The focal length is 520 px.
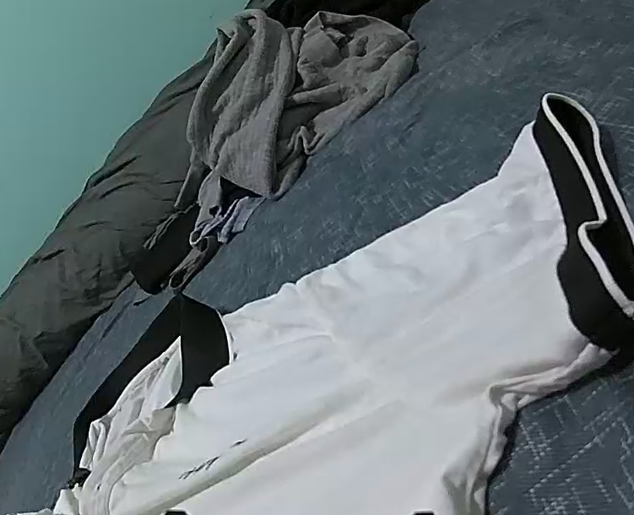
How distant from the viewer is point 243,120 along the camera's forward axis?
62.9 cm

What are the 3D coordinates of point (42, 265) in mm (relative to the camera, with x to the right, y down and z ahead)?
(-565, -11, 982)

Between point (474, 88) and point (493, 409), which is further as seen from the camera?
point (474, 88)

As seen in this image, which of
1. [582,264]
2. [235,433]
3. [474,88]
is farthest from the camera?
[474,88]

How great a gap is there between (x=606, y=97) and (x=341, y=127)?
0.348m

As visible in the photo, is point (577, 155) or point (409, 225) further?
point (409, 225)

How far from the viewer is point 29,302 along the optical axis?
0.943 meters

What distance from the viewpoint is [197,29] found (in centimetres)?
104.1

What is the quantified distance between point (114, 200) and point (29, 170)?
39.3 centimetres

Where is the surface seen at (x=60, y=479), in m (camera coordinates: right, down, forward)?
(-0.307, 0.247, 0.522)

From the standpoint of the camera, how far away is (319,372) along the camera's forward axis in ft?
0.865

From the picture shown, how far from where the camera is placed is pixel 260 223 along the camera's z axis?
1.886 ft

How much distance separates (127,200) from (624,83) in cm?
80.9

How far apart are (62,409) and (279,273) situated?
0.527 meters

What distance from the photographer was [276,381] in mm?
288

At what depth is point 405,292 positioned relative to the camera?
255 millimetres

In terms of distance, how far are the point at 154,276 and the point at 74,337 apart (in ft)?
1.021

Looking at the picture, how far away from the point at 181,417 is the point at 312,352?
0.124 m

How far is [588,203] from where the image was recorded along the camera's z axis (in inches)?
7.36

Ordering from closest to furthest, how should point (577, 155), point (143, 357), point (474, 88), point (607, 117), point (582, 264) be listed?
point (582, 264) < point (577, 155) < point (607, 117) < point (474, 88) < point (143, 357)

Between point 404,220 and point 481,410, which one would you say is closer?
point 481,410

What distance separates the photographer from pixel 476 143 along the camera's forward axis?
0.326 m

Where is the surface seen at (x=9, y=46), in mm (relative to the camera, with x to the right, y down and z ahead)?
(-681, -539, 991)
